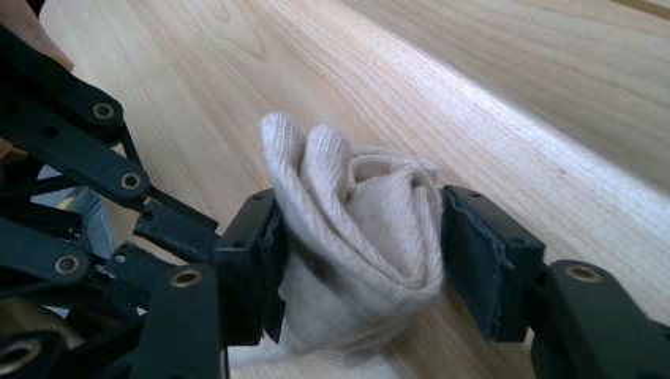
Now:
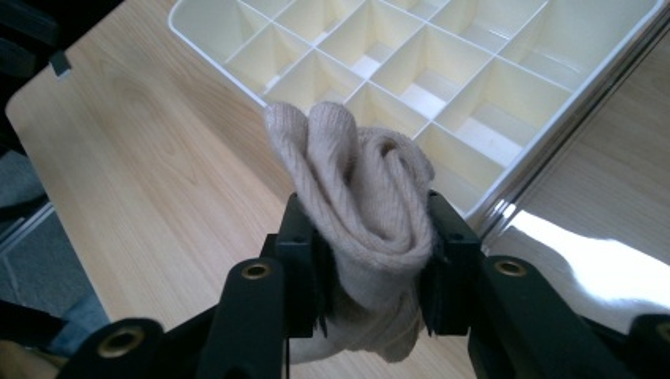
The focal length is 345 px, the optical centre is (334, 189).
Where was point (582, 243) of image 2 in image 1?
out of view
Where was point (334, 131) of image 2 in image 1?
moved
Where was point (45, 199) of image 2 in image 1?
hidden
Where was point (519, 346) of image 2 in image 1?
on the gripper
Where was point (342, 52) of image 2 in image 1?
out of view
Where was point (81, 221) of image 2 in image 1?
hidden
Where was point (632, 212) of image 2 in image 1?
out of view
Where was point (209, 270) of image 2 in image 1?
hidden
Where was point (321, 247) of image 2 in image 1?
on the gripper
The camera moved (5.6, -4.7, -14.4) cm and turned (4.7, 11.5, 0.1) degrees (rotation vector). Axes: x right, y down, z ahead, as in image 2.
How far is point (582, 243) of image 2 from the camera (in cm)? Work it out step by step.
Match in image 1: out of view, so can't triangulate
Depth ≈ 21.4 cm
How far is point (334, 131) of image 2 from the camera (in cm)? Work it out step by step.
Match in image 1: it moved, so can't triangulate
Depth ≈ 8.2 cm
